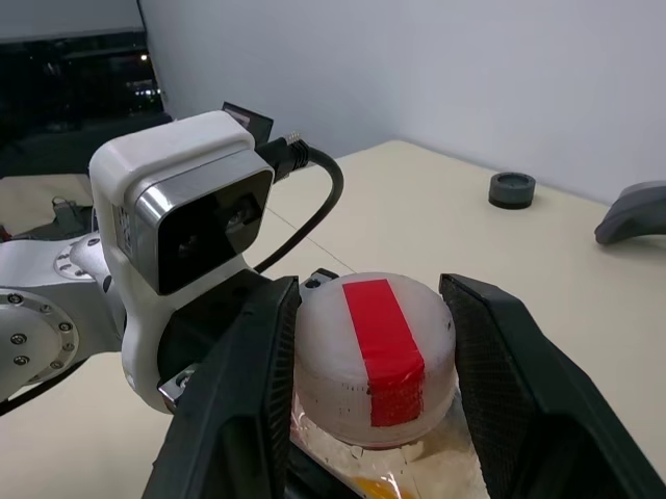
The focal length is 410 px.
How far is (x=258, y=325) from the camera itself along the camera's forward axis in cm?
7.4

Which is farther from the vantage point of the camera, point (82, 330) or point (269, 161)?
point (82, 330)

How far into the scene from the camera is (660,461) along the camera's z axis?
0.273m

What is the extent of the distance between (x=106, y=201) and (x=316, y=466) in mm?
95

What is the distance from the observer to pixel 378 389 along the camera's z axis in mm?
80

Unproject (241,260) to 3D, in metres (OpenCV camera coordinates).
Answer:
(-0.034, 0.004, 0.170)

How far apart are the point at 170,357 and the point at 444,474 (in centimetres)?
10.1

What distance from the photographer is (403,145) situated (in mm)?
849

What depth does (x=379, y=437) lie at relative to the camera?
0.087 m

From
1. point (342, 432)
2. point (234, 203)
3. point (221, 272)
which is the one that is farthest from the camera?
point (221, 272)

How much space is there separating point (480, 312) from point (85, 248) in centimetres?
18.7

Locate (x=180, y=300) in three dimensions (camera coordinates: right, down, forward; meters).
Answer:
(-0.054, 0.019, 0.155)

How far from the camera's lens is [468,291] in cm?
8.7

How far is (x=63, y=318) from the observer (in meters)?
0.192

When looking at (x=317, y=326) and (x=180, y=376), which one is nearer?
(x=317, y=326)

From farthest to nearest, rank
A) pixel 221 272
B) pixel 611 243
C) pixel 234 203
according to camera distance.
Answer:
pixel 611 243, pixel 221 272, pixel 234 203

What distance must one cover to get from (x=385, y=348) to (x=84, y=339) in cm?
17.7

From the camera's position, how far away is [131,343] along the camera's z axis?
14.9 centimetres

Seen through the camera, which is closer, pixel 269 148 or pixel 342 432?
pixel 342 432

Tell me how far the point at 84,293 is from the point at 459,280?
0.170 m

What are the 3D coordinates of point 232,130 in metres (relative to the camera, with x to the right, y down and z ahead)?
(-0.027, -0.036, 0.121)

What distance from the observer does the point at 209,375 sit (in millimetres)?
65

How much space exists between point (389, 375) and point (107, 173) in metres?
0.087
